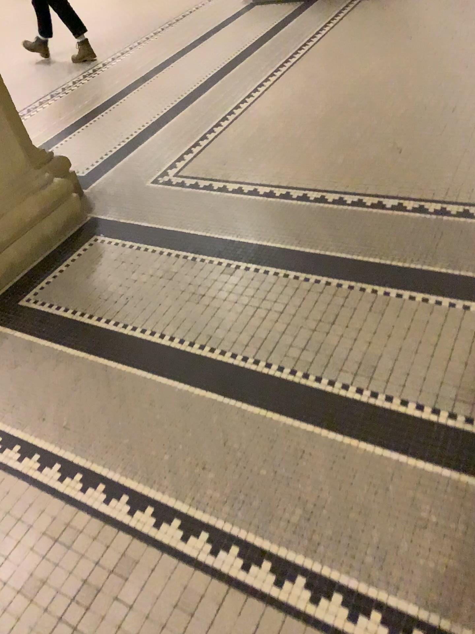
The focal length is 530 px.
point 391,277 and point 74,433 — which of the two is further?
point 391,277

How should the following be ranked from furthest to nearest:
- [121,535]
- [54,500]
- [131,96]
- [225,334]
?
[131,96]
[225,334]
[54,500]
[121,535]

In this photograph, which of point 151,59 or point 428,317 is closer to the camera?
point 428,317

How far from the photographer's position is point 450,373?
1.45m

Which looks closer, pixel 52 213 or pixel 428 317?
pixel 428 317

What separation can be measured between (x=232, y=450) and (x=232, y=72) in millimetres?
3091

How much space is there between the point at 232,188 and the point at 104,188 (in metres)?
0.71

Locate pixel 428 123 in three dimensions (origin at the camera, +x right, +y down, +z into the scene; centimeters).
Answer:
(94, -92, 258)

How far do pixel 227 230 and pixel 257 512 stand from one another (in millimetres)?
1250

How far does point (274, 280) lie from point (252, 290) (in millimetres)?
90

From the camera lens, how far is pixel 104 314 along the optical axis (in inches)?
74.9

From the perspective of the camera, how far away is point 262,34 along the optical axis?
13.3ft

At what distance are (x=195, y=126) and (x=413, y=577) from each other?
8.74 feet

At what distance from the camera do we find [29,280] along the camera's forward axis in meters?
2.17

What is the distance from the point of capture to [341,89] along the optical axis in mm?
3111

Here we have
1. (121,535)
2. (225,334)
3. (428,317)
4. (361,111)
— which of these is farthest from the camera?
(361,111)

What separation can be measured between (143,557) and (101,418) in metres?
0.45

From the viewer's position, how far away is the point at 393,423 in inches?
53.3

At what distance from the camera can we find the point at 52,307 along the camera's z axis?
6.53 feet

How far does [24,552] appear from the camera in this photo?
127 centimetres

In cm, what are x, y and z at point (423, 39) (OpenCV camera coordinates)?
(121, -175, 340)

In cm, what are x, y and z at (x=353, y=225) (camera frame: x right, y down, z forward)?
(46, -33, 204)

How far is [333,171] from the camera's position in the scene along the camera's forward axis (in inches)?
93.7
